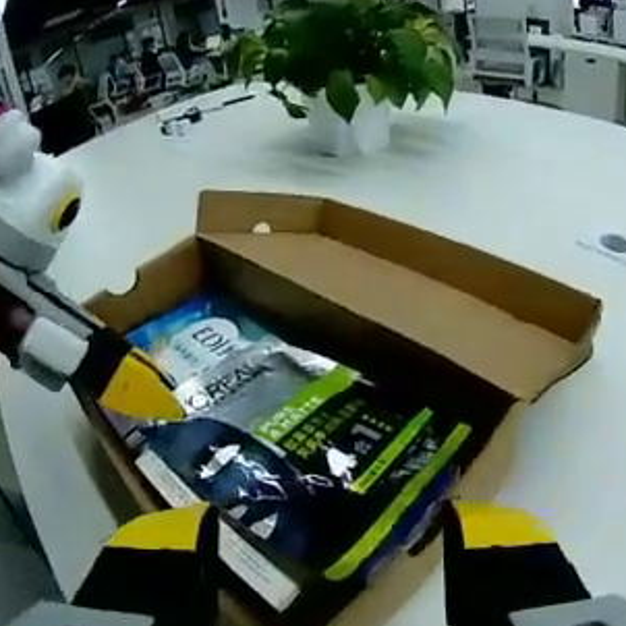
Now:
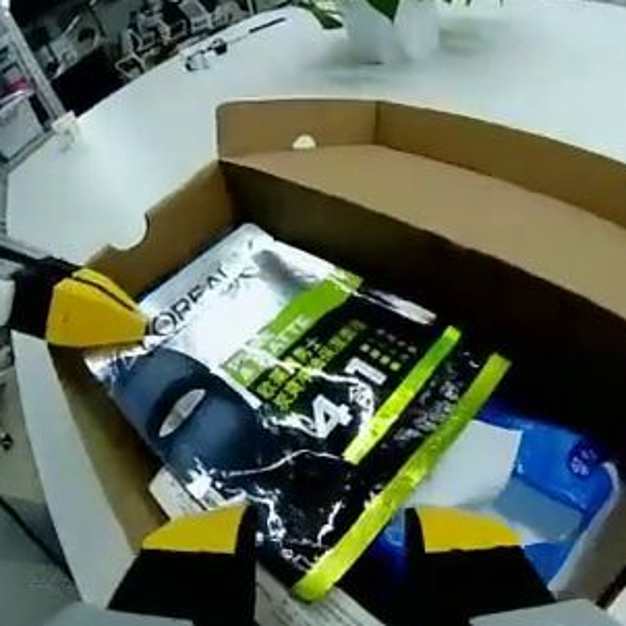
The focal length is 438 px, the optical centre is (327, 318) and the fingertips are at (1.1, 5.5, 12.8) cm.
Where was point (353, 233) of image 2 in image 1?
[291, 303]
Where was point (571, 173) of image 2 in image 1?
[468, 268]
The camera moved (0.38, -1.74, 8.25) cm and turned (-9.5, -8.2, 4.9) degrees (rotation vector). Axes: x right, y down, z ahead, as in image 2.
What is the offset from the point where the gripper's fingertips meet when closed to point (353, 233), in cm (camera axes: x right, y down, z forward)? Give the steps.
Match in image 1: (291, 303)
Lens distortion: small
With the camera's turn undone = (291, 303) rotated by (9.5, 8.2, -4.9) degrees = (349, 230)
Parallax in x = 349 - 353 = -4 px, too small to triangulate
Estimated depth ≈ 20.4 cm
Right of the camera = (x - centre x) * depth / focal length = (353 - 327) * 20.4 / 438 = 1.2 cm
Down from the camera = (y - centre y) * depth / focal length = (233 - 318) * 20.4 / 438 = -4.0 cm
From the fingertips = (right, down, depth) - fingertips = (1.2, -4.0, 20.4) - (1.1, 5.5, 12.8) = (0.1, -9.5, 7.6) cm
Is that point where the fingertips would close? no
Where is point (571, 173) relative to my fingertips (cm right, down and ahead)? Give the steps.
Match in image 1: (468, 268)
Lens distortion: too large to triangulate
Estimated depth ≈ 23.6 cm
Right of the camera ≈ 15.5 cm
Down from the camera ≈ -9.2 cm
From the fingertips = (right, down, depth) - fingertips = (15.5, -9.2, 23.6) - (1.1, 5.5, 12.8) = (14.4, -14.7, 10.8) cm
Is that point where the fingertips would close? no
